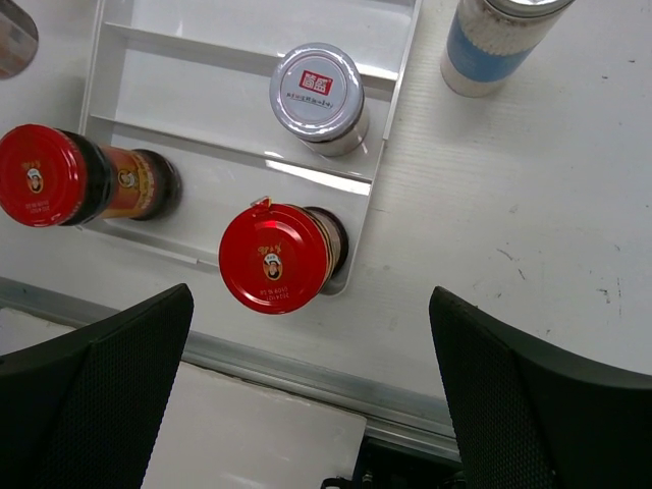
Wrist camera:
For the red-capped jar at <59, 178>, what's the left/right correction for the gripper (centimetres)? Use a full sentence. Measured left/right from the fingertips, the red-capped jar at <59, 178> sits 16 centimetres left.
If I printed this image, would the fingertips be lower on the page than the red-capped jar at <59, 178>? Yes.
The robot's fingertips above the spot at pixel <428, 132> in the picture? No.
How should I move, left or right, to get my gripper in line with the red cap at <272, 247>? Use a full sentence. Relative to the end effector, the red cap at <272, 247> falls on the left.
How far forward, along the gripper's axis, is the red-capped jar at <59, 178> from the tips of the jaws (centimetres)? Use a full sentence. The fingertips would draw even with the red-capped jar at <59, 178> after a forward move of 11 centimetres.
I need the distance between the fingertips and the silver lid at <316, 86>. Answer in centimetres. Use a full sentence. The distance separating the silver lid at <316, 86> from the fingertips is 16 centimetres.
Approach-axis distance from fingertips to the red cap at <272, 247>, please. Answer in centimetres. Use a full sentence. The remaining forward travel before the fingers are even with the red cap at <272, 247> is 6 centimetres.
